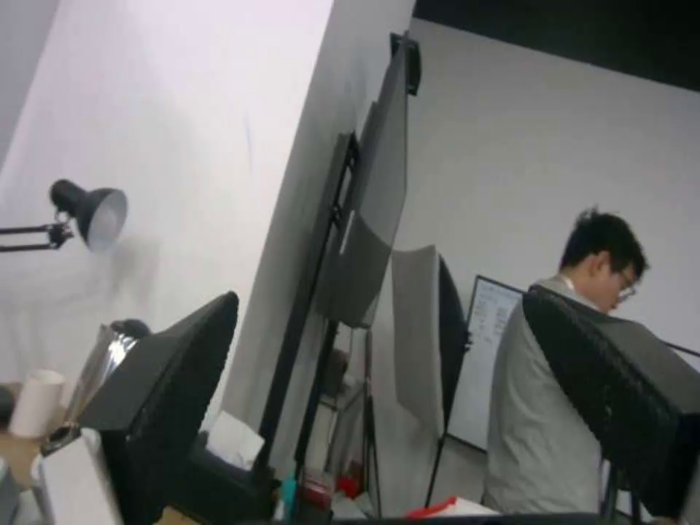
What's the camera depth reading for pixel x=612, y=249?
1.20 m
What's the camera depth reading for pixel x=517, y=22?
3.62 m
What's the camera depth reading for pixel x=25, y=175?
1.06 m
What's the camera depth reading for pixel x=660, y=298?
3.06 m
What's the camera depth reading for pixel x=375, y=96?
1.52 m
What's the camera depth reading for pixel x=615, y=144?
3.35 m
